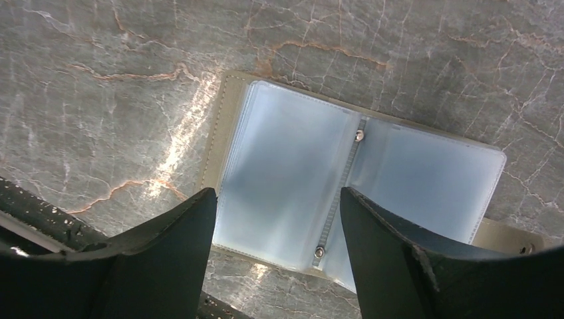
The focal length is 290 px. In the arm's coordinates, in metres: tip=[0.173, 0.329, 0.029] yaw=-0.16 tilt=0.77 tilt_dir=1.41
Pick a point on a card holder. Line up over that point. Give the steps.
Card holder: pixel (288, 151)
Spot straight below the gripper: (278, 187)
Offset right in the image ~ 0.007 m
Offset up in the image ~ 0.021 m
Image right, in the arm's axes = (cos(yaw), sin(yaw)) = (cos(-0.16), sin(-0.16)) = (0.987, -0.159)
Image up, in the arm's axes = (-sin(yaw), cos(yaw)) = (0.159, 0.987)
Move = offset right * image right + offset up * image up = 0.007 * (0.987, -0.159) + 0.021 * (0.159, 0.987) = (0.010, 0.020) m
Goal = tip + move = (0.173, 0.329) + (0.010, 0.020) = (0.183, 0.349) m
Length of the move = sqrt(0.010**2 + 0.020**2) = 0.022 m
Already lined up (within 0.02 m)? 0.022 >= 0.02, so no
